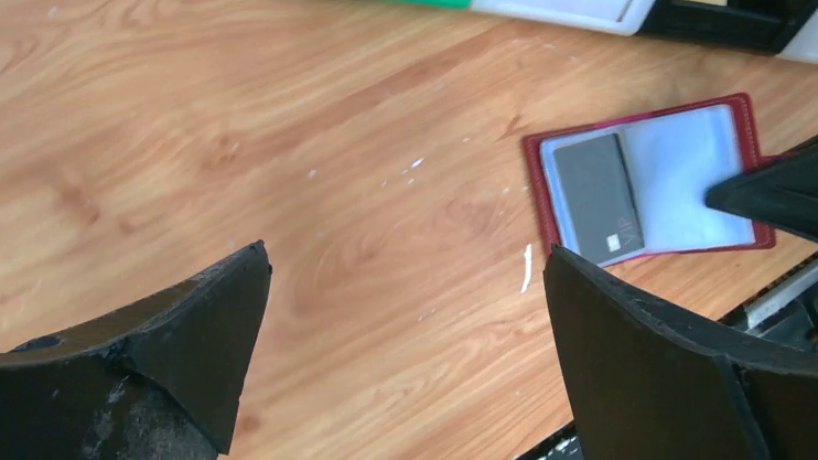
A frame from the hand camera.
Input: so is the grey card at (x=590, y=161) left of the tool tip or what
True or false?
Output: false
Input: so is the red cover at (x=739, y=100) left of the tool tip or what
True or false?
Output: false
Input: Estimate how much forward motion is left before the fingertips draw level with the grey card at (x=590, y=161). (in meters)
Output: 0.152
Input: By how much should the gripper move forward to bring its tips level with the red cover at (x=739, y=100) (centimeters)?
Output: 14.8
